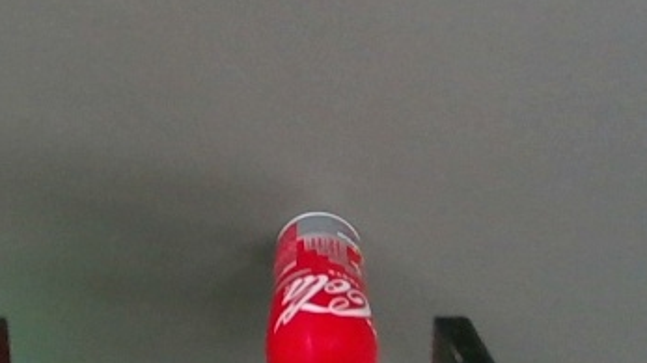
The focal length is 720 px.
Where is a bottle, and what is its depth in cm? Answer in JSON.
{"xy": [321, 343], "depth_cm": 30.5}
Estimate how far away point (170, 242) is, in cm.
44.2
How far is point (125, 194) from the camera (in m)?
0.436
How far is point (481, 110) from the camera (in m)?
0.416
